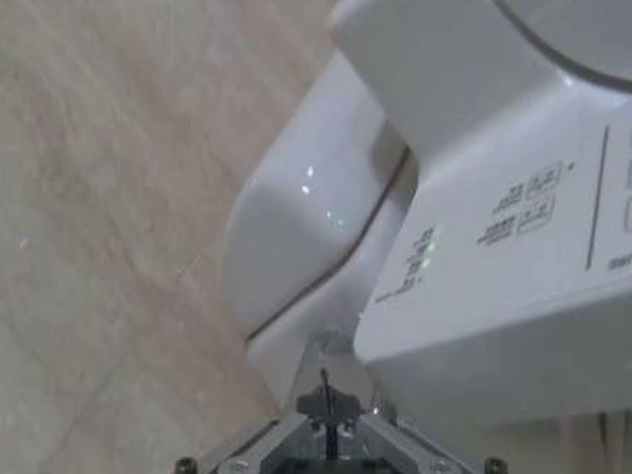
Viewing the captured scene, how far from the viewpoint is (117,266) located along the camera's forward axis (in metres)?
0.37

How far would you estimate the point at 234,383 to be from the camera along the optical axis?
1.238 ft

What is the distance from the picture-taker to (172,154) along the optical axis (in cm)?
43.3

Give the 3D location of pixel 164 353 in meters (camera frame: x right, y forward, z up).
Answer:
(-0.119, 0.358, -0.069)

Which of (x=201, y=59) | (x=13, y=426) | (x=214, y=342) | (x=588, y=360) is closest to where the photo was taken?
(x=588, y=360)

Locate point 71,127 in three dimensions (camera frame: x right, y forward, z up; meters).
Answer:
(-0.209, 0.395, 0.070)

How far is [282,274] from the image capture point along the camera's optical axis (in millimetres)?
287

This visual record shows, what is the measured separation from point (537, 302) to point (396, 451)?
0.05 metres

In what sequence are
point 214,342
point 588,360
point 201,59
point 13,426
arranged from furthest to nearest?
point 201,59, point 214,342, point 13,426, point 588,360

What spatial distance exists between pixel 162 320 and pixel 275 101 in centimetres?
23.1

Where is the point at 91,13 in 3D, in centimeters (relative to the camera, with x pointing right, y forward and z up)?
(-21.6, 44.8, 16.1)

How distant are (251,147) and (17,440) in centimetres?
28.0

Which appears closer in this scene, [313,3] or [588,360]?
[588,360]

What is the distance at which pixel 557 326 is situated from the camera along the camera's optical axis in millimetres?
119

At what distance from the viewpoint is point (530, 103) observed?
244mm

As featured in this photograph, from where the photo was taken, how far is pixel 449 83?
25.9 centimetres

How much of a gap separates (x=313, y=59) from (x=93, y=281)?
12.77 inches

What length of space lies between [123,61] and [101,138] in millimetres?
74

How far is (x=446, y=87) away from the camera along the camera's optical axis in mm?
260

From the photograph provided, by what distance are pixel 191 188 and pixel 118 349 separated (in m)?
0.13

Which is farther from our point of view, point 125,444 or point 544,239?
point 125,444

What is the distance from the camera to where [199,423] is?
35.2 centimetres

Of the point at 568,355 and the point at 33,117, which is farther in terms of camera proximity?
the point at 33,117
